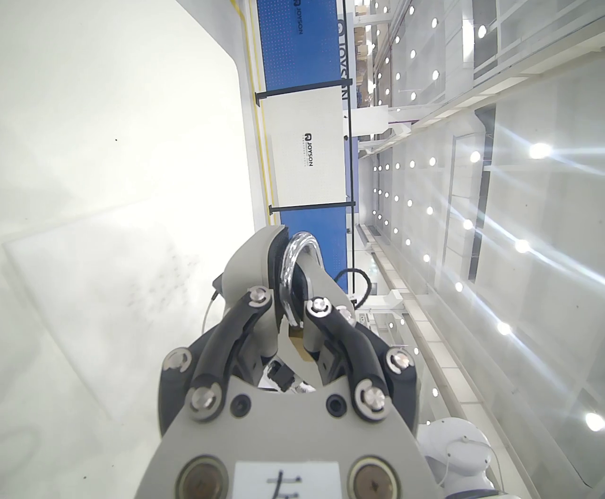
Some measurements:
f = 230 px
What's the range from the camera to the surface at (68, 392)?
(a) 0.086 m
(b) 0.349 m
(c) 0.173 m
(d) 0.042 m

c

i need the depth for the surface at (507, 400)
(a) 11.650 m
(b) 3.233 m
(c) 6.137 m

b

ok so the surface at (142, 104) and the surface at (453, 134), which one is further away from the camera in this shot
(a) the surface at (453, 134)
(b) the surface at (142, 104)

a

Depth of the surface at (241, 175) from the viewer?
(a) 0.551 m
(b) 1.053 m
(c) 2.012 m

a

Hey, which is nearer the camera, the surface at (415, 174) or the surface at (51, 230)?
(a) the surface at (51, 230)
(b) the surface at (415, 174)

a

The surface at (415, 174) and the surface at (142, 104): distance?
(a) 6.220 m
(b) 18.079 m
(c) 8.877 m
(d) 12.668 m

a

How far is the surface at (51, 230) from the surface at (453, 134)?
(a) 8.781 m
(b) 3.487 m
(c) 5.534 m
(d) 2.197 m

c

